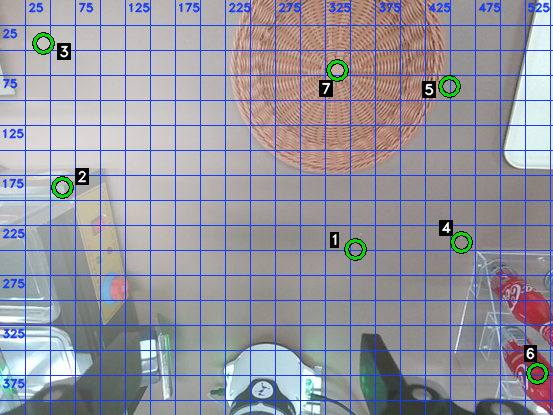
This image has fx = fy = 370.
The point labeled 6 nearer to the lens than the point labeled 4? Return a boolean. True
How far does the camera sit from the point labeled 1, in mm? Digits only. 662
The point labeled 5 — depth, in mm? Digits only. 560
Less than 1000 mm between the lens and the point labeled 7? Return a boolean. True
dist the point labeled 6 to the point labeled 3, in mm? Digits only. 871
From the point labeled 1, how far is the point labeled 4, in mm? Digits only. 182
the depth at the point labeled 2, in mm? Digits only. 543
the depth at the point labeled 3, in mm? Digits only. 598
